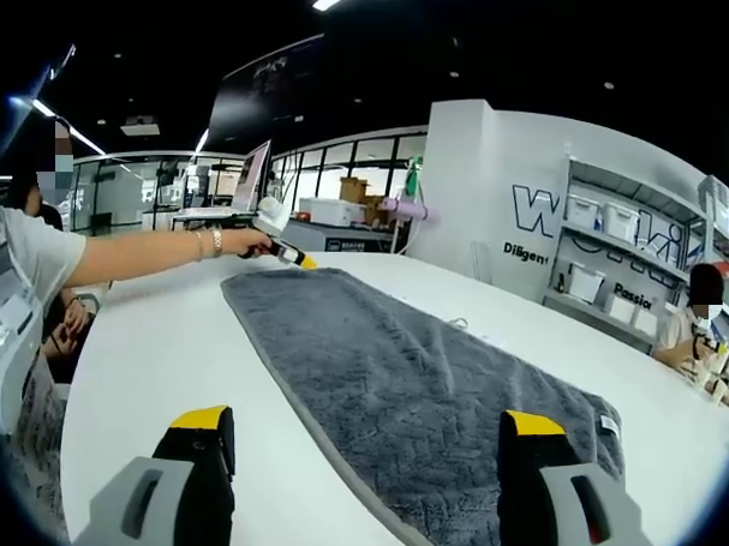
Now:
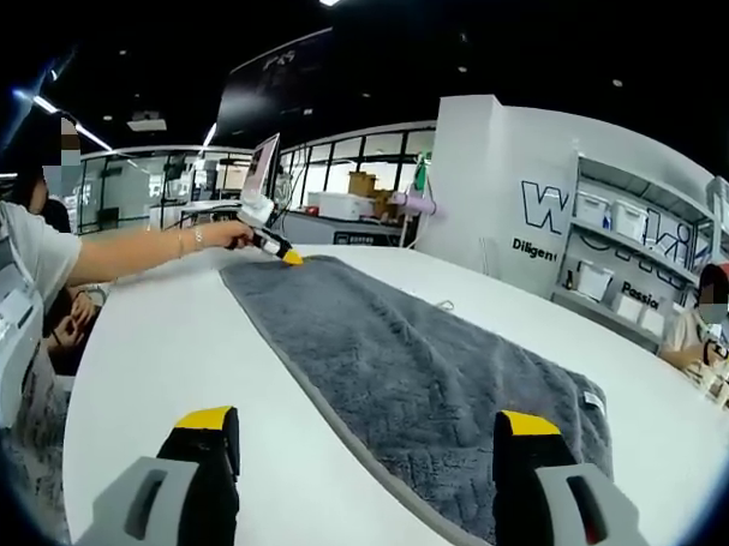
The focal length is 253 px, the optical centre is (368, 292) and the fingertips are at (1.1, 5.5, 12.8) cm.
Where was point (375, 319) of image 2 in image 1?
[385, 342]
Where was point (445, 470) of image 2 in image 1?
[460, 515]
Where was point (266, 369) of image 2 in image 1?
[268, 392]
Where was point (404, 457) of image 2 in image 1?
[417, 504]
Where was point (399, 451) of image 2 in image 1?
[412, 497]
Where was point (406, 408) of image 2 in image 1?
[418, 446]
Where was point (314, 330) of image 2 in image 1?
[318, 355]
